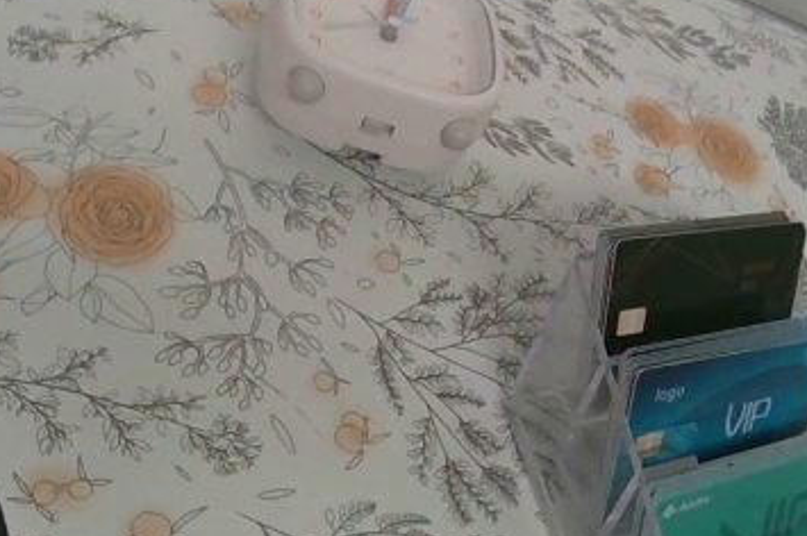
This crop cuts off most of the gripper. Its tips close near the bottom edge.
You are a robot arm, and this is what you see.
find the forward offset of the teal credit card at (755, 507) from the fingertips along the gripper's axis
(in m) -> 0.142 meters.
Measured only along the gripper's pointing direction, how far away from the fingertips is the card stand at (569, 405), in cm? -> 15.7 centimeters.
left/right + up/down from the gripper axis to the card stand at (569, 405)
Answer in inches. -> 1.8 inches right / 4.5 inches down.
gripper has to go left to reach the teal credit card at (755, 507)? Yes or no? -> No.
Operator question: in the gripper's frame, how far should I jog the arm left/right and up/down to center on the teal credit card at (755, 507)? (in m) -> 0.104 meters right / 0.141 meters down.
